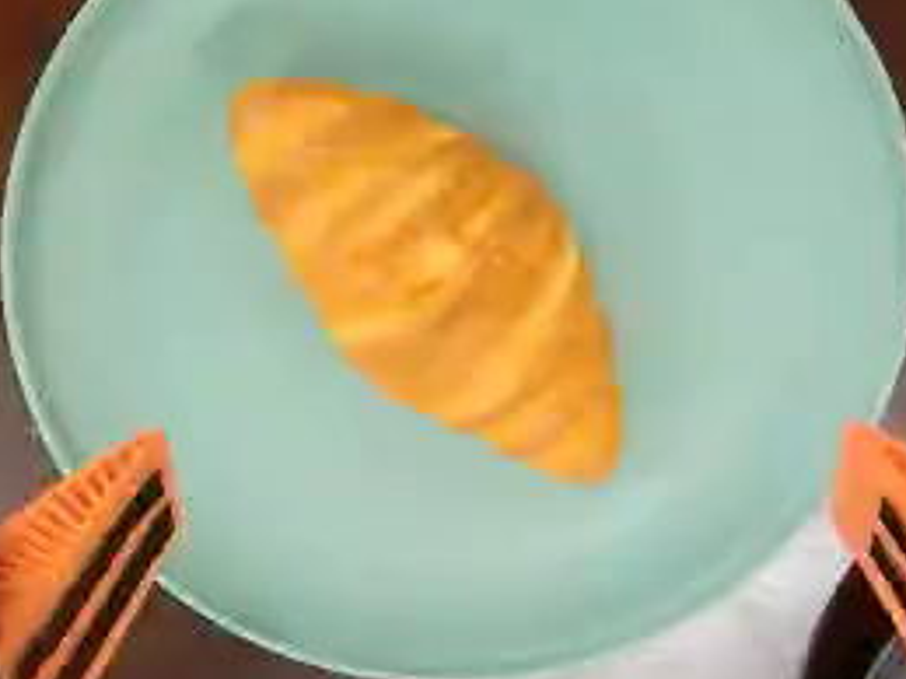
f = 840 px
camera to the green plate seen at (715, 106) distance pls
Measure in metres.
Approximately 0.236 metres.

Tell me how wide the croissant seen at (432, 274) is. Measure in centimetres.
6.7 centimetres or so.

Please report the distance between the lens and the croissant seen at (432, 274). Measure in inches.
Roughly 8.0 inches from the viewpoint.

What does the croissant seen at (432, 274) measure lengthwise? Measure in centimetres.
It's 12.6 centimetres long.

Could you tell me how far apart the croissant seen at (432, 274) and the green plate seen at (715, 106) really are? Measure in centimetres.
~9.6 centimetres

